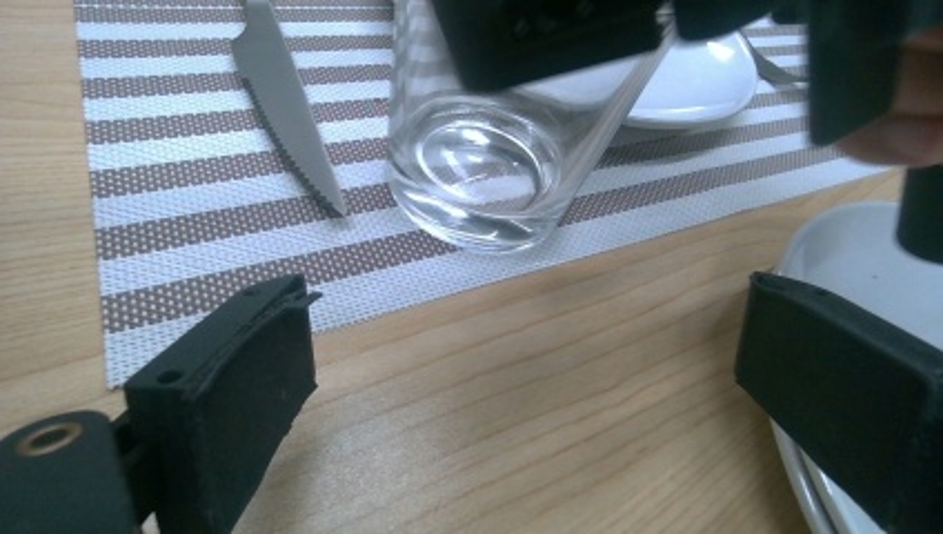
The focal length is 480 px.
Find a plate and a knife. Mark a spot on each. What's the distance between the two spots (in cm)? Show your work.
Plate: pixel (846, 256), depth ≈ 17.3 cm
Knife: pixel (261, 50), depth ≈ 18.5 cm
Difference in the image plane ≈ 23.1 cm
Depth difference = 18.5 − 17.3 = 1.2 cm
Total distance = √(difference in the image plane² + depth difference²) = √(23.1² + 1.2²) = 23.1 cm
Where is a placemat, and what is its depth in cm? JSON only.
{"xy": [210, 225], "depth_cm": 13.8}
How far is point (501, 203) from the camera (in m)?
0.15
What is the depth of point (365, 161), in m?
0.17
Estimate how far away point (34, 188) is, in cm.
13.2
